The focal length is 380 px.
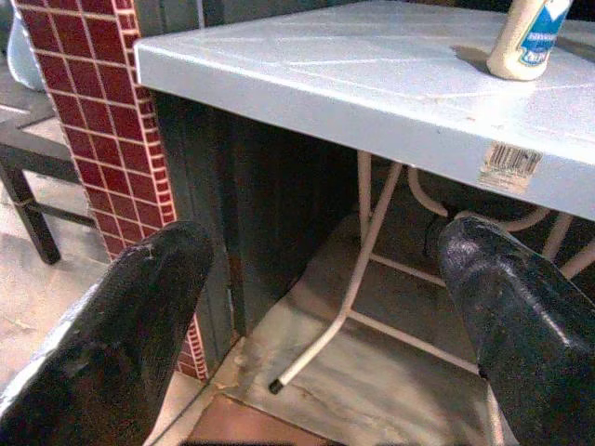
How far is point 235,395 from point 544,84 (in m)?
0.796

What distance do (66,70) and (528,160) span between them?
51.3 cm

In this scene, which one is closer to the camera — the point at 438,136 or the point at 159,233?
the point at 159,233

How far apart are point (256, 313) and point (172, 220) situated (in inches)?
17.26

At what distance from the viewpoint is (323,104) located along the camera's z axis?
31.8cm

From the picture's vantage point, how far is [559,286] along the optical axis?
67 millimetres

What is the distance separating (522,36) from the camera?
346 mm

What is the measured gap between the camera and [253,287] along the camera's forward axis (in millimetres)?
871

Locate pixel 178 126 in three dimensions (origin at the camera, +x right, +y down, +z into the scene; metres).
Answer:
(-0.164, -0.128, 0.509)

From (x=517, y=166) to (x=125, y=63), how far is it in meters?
0.414

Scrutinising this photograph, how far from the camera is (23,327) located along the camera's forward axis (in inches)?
36.57

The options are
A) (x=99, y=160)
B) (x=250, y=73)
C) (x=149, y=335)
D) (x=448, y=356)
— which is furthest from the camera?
(x=448, y=356)

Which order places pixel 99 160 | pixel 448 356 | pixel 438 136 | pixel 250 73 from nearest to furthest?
1. pixel 438 136
2. pixel 250 73
3. pixel 99 160
4. pixel 448 356

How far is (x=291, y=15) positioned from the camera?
0.600m

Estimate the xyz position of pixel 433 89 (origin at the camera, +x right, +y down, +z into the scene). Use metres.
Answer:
(0.118, -0.117, 0.334)

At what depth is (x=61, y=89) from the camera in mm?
489

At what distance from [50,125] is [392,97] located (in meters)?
0.921

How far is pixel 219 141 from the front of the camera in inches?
23.44

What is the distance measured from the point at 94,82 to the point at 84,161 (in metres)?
0.140

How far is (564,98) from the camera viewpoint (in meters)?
0.337

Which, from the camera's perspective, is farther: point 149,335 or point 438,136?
point 438,136

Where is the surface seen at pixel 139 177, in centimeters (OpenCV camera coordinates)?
(-22.3, -6.2, 52.6)
